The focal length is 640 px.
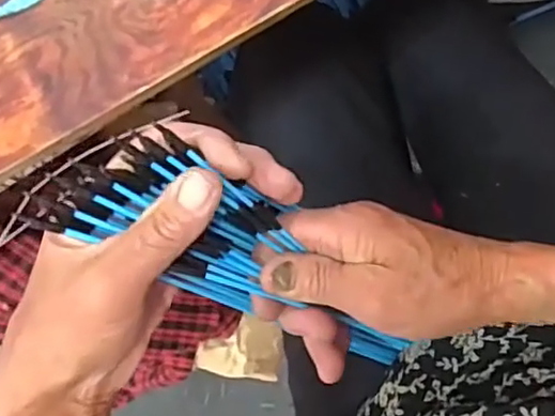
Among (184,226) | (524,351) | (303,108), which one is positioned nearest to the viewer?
(184,226)

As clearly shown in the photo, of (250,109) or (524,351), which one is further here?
(250,109)

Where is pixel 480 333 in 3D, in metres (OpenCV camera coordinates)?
(0.136, 0.083, 0.420)

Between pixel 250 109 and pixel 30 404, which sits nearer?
pixel 30 404

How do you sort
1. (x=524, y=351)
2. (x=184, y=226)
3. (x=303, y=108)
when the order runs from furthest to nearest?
(x=303, y=108), (x=524, y=351), (x=184, y=226)

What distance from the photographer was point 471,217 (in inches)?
20.47

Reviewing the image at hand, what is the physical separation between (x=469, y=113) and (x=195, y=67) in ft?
0.83

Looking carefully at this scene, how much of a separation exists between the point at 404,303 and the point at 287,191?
7.6cm

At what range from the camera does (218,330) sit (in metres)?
0.86

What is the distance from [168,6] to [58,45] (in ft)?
0.24

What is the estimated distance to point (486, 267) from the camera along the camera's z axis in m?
0.30

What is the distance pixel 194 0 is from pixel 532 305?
249mm

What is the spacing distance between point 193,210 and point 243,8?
139 mm

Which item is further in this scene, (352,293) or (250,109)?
(250,109)

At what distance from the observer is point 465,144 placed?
522mm

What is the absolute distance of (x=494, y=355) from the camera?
1.341 feet

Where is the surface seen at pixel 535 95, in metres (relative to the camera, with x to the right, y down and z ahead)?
(0.215, -0.092, 0.496)

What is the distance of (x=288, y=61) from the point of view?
1.723 feet

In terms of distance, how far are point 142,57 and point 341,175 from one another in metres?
0.22

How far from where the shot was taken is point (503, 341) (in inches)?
16.22

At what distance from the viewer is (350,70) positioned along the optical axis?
1.743 feet

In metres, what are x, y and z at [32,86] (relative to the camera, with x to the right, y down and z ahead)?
(-0.140, -0.074, 0.403)

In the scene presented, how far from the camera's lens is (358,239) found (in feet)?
1.01
